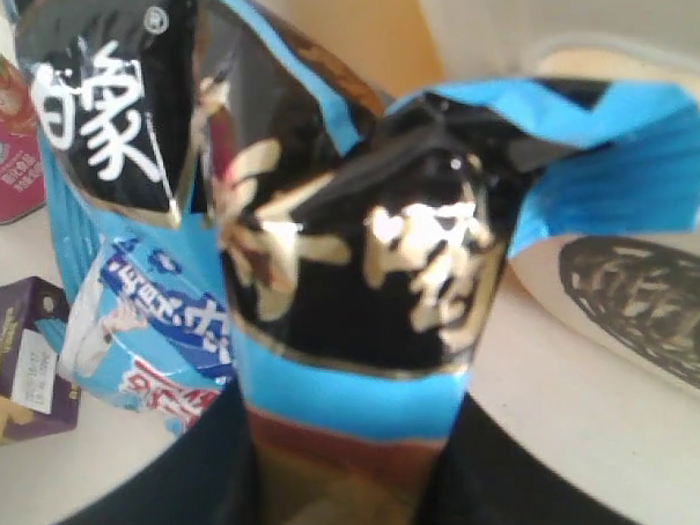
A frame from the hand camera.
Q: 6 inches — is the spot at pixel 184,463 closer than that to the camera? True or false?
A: true
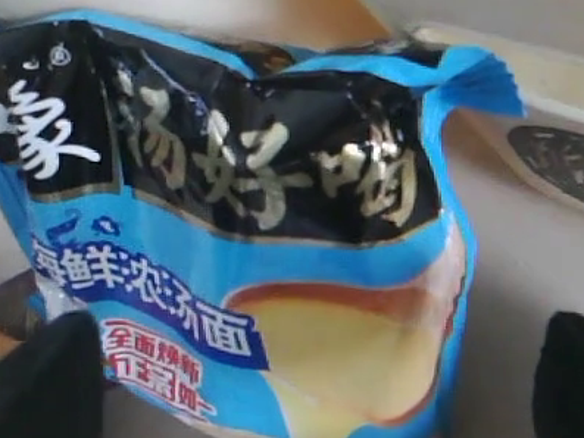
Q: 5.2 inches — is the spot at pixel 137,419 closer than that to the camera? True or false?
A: false
